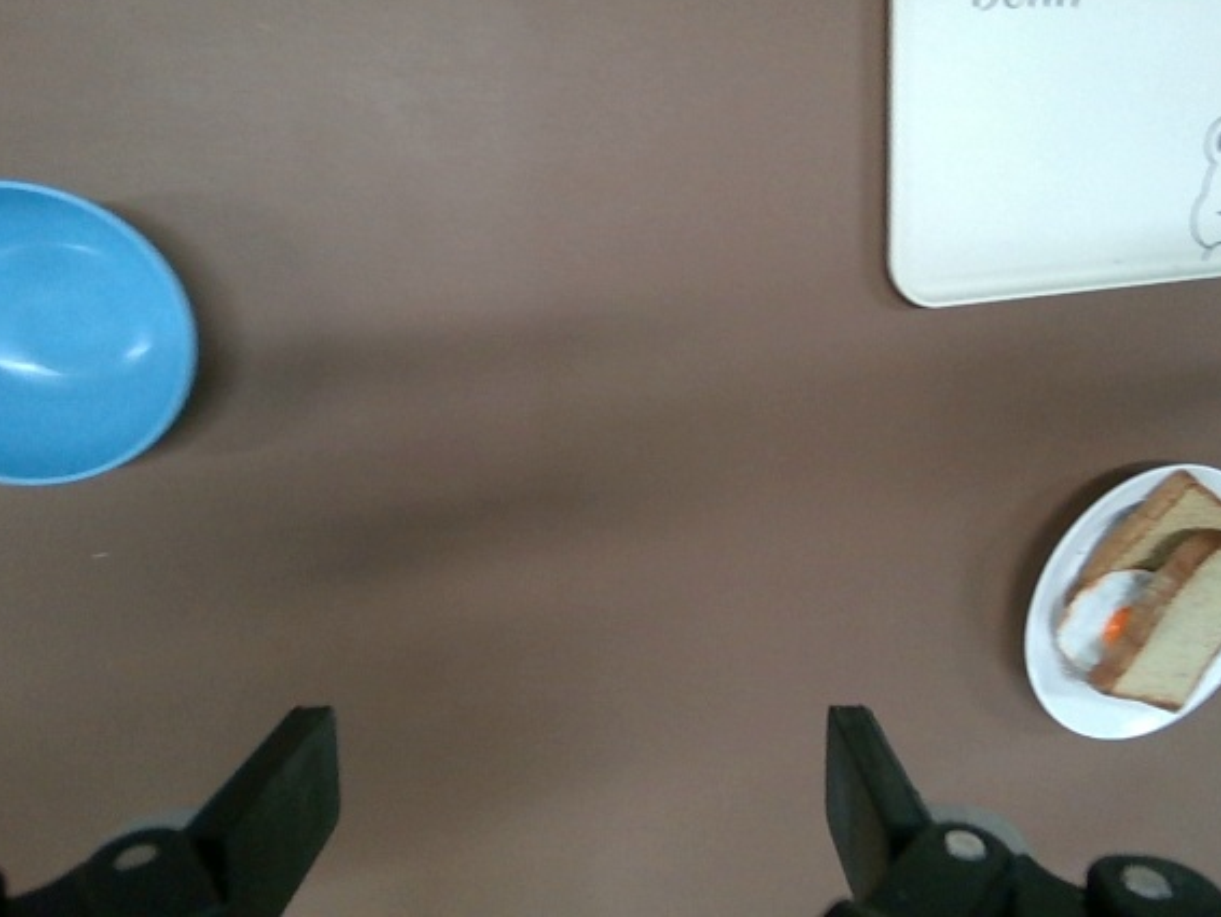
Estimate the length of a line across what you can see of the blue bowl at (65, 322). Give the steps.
Physical size ≈ 13.4 cm
Opposite edges: (67, 195), (67, 480)
Apparent size = 480 − 195 = 285 px
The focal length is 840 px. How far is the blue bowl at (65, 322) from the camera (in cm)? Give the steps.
Distance = focal length × physical size / apparent size = 840 × 13.4 / 285 = 39.5 cm
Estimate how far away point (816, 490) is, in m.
0.557
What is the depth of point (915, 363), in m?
0.556
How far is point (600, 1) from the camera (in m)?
0.454
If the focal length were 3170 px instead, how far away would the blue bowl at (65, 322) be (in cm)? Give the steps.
Distance = focal length × physical size / apparent size = 3170 × 13.4 / 285 = 149.0 cm
